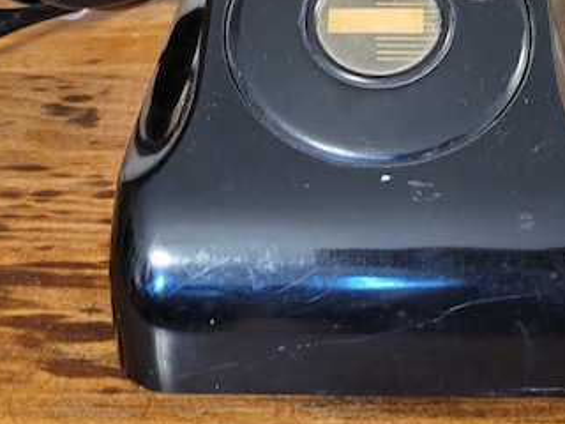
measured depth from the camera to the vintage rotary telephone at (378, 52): 52.1cm
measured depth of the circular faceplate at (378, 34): 52.4cm
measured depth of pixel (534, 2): 53.2cm
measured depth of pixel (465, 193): 49.4cm
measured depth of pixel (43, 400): 49.5cm
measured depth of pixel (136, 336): 49.2cm
